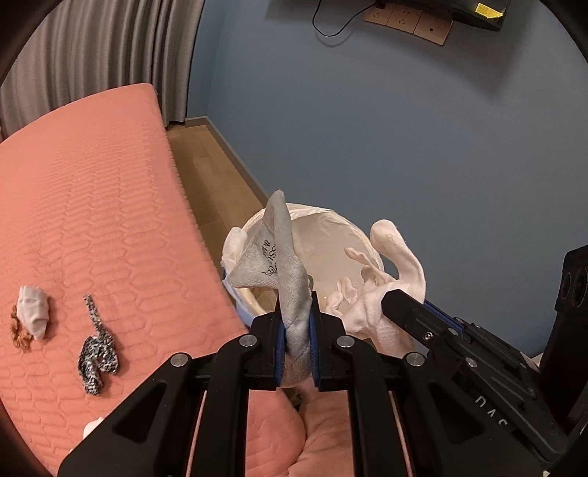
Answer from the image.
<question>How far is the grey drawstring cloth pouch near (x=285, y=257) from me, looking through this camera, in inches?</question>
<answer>4.3 inches</answer>
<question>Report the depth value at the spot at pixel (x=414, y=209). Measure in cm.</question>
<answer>53.3 centimeters</answer>
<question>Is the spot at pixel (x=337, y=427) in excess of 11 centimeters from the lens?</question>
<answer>Yes</answer>
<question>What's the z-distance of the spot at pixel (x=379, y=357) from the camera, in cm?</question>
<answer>6.7 centimeters</answer>
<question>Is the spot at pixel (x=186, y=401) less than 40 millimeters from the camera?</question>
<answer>No</answer>
